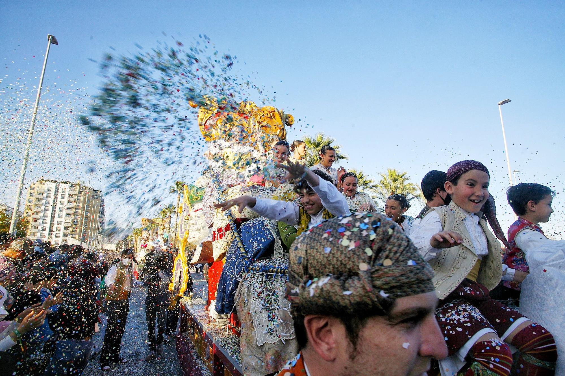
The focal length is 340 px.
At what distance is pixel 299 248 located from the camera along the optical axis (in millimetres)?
1028

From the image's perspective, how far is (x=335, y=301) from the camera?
900 millimetres

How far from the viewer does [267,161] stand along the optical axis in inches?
147

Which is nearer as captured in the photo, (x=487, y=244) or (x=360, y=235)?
(x=360, y=235)

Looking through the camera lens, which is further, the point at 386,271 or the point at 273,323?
the point at 273,323

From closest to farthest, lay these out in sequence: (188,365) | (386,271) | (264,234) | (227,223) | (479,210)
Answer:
(386,271)
(479,210)
(264,234)
(227,223)
(188,365)

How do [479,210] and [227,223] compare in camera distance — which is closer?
[479,210]

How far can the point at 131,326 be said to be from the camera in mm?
8445

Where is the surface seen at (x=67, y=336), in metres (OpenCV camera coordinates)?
(-2.64, 1.82, 4.14)

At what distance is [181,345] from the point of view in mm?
6250

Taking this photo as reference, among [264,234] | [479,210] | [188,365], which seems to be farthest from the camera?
[188,365]

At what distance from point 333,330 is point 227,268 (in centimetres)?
253

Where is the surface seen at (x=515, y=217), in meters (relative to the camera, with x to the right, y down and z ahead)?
(1.95, 0.24, 2.83)

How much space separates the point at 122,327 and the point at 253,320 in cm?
417

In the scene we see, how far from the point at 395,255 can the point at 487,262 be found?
1707mm

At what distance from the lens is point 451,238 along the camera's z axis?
1738mm

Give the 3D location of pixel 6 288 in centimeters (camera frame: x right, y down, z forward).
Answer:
(-288, 105, 353)

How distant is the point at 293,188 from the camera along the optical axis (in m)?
3.10

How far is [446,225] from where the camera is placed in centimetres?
217

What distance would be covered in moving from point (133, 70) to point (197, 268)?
16328 mm

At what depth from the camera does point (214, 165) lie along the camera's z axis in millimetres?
4062

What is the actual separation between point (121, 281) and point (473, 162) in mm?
6024

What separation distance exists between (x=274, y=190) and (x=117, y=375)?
406 centimetres
